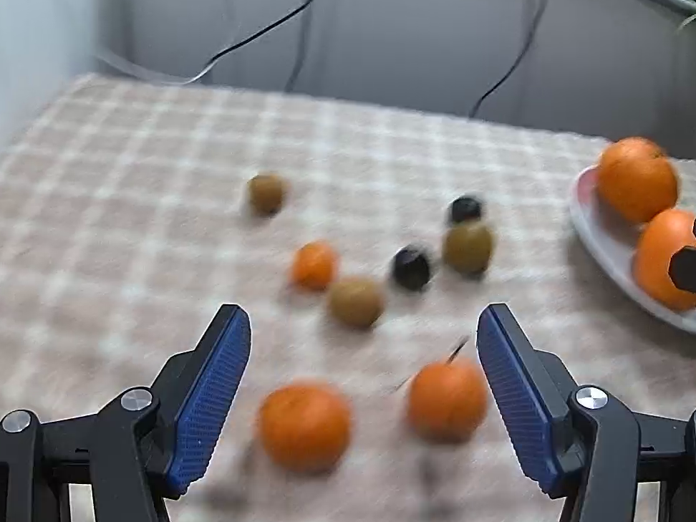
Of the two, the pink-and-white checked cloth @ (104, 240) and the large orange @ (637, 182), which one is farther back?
The large orange.
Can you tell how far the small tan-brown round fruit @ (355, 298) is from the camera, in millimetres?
214mm.
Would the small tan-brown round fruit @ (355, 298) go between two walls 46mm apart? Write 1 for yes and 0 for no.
1
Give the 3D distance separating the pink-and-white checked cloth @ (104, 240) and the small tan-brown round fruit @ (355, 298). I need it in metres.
0.154m.
